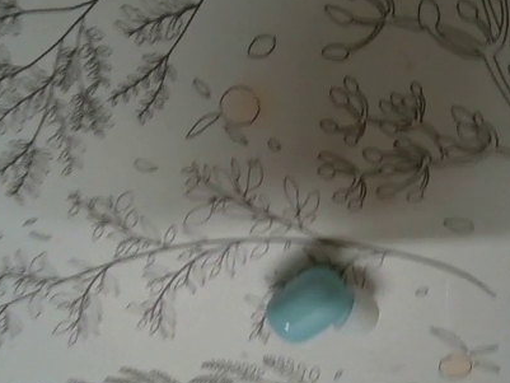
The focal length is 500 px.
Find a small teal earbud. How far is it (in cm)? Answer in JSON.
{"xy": [317, 302], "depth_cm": 11.9}
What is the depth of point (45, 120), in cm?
12.0
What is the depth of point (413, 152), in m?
0.113
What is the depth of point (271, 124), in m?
0.114
